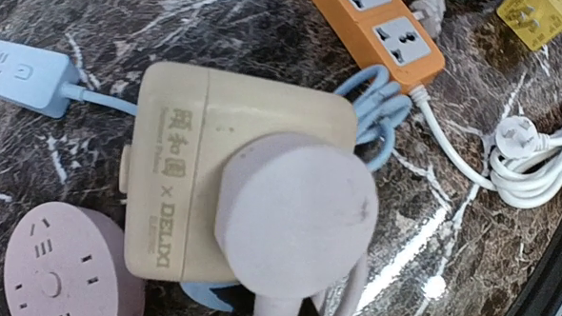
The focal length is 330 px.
Query: In a horizontally flipped copy of this image, which side of the plug seen at (25,75) would the cream cube socket seen at (200,113) be on, right or left?
Result: left
Query: For an observer way out past the cream cube socket seen at (200,113) and the plug seen at (25,75), facing the camera, which would be the foreground object, the plug seen at (25,75) or the cream cube socket seen at (200,113)?
Result: the plug
Query: If the plug seen at (25,75) is struck on the side facing toward the cream cube socket seen at (200,113), which way does it get knocked from the camera's view, left or right?
Result: left
Query: Suppose the lens is sharp at the distance of the cream cube socket seen at (200,113). Is the plug seen at (25,75) blurry from being behind the focus or in front of the focus?
Result: behind the focus
